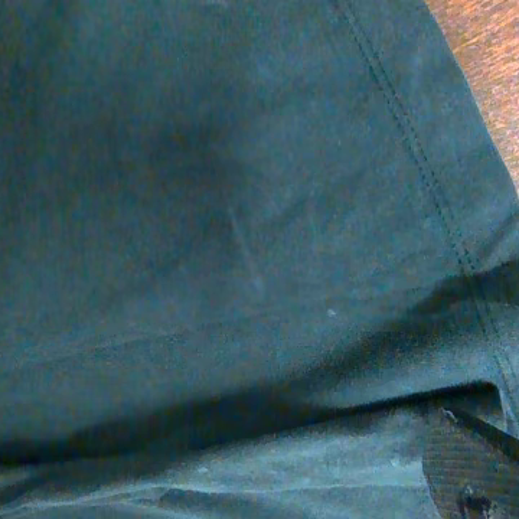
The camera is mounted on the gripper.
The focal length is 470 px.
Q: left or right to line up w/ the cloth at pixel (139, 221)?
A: left
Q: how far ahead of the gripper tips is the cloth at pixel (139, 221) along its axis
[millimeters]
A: 127 millimeters
